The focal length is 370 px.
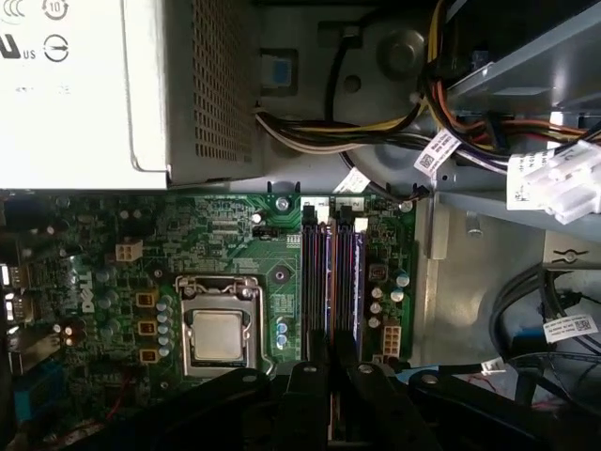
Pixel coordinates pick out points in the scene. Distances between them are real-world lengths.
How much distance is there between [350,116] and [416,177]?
0.053 metres

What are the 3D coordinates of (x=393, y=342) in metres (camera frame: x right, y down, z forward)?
(0.055, 0.067, 0.220)

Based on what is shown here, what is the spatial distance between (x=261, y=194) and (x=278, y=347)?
0.095 metres

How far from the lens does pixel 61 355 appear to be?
237mm

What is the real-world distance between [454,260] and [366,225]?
0.079 metres

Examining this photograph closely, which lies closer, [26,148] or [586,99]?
[26,148]

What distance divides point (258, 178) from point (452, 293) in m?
0.145

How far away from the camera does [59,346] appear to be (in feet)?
0.771

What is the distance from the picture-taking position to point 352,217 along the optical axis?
21.8 centimetres

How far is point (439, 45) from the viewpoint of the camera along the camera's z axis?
0.174 metres

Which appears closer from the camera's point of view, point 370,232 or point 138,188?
point 138,188

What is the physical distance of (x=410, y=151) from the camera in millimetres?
224

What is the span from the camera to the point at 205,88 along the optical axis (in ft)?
0.333

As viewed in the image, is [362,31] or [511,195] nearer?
[511,195]

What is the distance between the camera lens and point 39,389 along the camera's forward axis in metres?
0.222

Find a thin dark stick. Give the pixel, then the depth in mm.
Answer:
(328, 283), 210 mm

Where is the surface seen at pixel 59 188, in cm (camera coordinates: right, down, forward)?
(-5.1, -0.9, 7.7)

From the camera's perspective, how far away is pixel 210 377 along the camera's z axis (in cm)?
23.4
